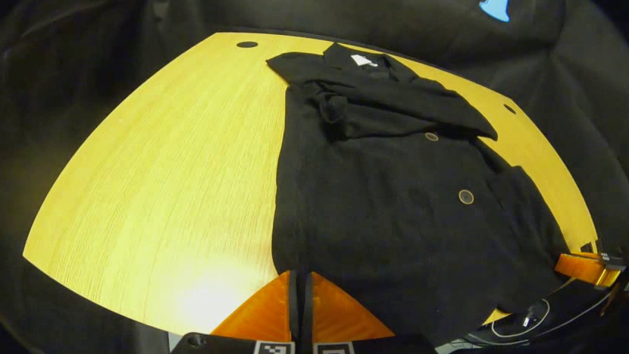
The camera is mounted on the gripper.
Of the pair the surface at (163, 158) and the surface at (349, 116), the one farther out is the surface at (349, 116).
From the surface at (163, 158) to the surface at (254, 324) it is 215 mm.
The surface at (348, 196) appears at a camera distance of 221 mm.
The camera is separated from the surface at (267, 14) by 634 mm.
